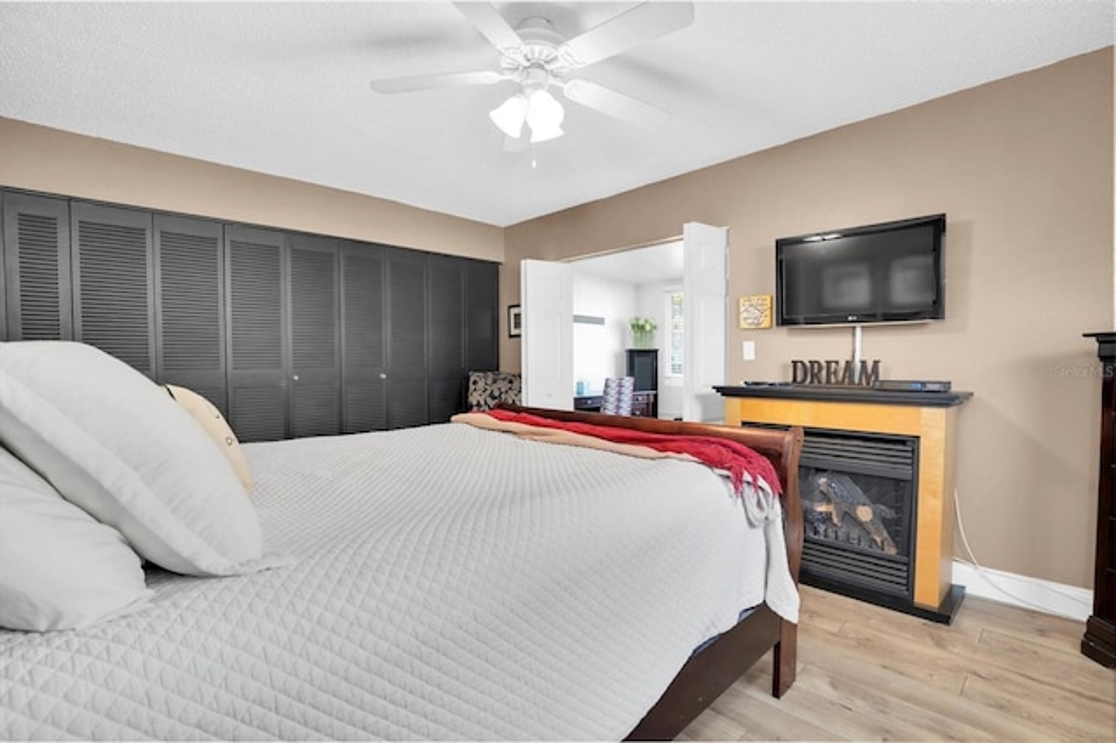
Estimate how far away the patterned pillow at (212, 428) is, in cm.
148.7
